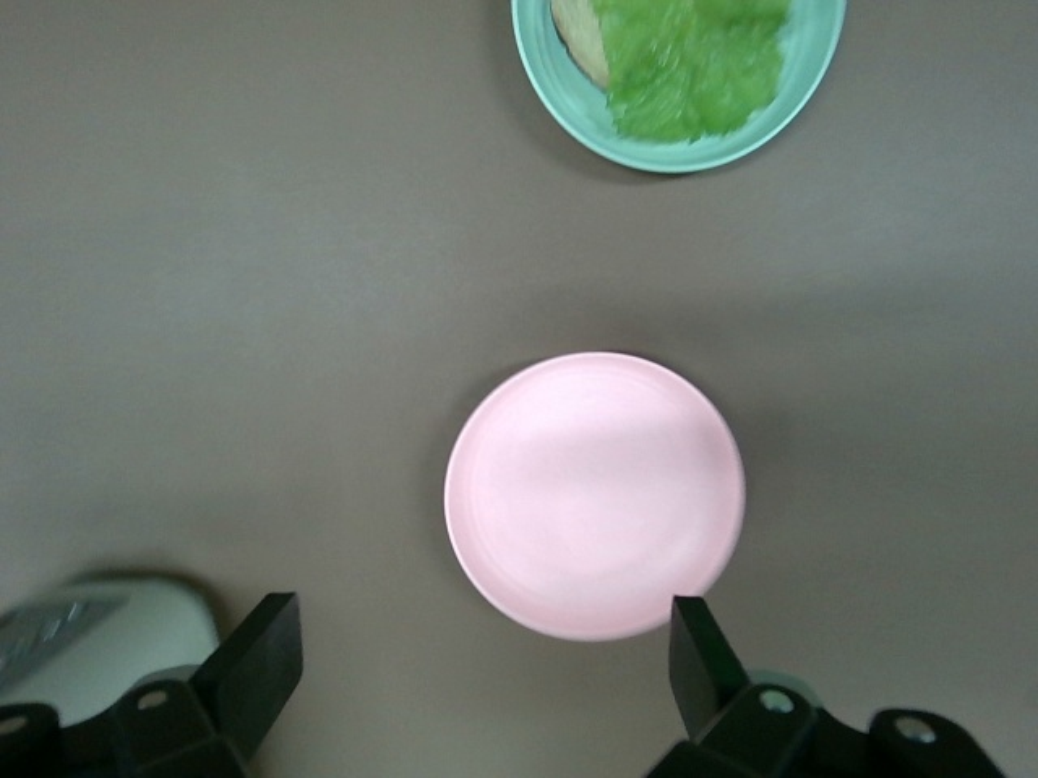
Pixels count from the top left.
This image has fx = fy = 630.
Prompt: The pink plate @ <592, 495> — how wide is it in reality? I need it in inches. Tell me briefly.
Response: The true width of the pink plate @ <592, 495> is 8.0 inches.

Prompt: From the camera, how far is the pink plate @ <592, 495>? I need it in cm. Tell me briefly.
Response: The pink plate @ <592, 495> has a depth from the camera of 44.3 centimeters.

